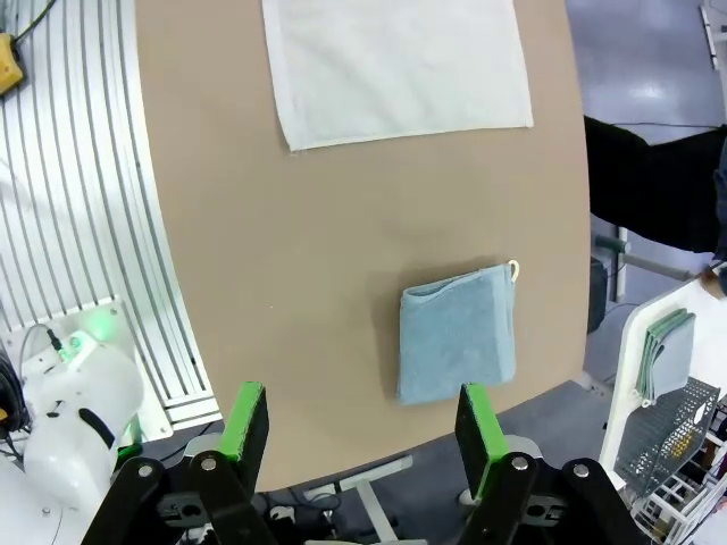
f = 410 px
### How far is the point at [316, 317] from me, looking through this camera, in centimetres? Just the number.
48.9

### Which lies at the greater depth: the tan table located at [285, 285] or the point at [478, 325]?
point at [478, 325]

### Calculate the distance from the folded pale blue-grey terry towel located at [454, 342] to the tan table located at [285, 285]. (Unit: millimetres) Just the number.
236

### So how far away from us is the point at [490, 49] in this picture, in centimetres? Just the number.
46.7

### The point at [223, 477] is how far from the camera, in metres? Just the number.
0.090

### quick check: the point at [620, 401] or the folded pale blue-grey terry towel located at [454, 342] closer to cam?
folded pale blue-grey terry towel located at [454, 342]

